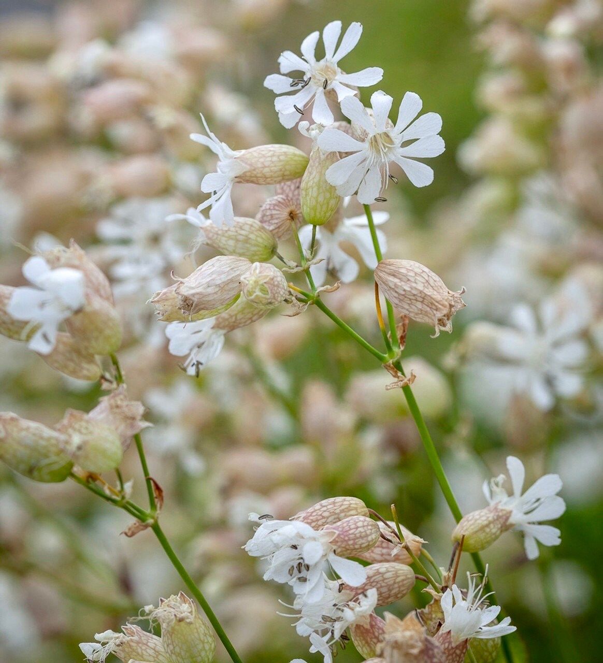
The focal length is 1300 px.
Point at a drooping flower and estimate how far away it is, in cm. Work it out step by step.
Pixel: (381, 146)
Opposite edges: (327, 171), (441, 118)
Apparent span = √((441 - 327)² + (171 - 118)²) = 126 px
Real span ≈ 1.9 cm
Depth = focal length · real span / apparent span = 1300 · 1.9 / 126 = 19.6 cm
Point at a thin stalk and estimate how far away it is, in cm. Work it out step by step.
Pixel: (139, 445)
Opposite edges: (113, 353), (156, 513)
Apparent span = √((156 - 113)² + (513 - 353)²) = 166 px
Real span ≈ 2.6 cm
Depth = focal length · real span / apparent span = 1300 · 2.6 / 166 = 20.4 cm
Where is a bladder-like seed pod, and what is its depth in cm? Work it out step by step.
Pixel: (418, 293)
Opposite edges: (377, 264), (451, 315)
Apparent span = √((451 - 377)² + (315 - 264)²) = 90 px
Real span ≈ 1.4 cm
Depth = focal length · real span / apparent span = 1300 · 1.4 / 90 = 20.2 cm
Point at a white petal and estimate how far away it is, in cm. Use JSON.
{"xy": [424, 147], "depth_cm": 19.9}
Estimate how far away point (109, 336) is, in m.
0.198
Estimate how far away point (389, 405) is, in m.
0.287
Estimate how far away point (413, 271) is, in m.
0.202
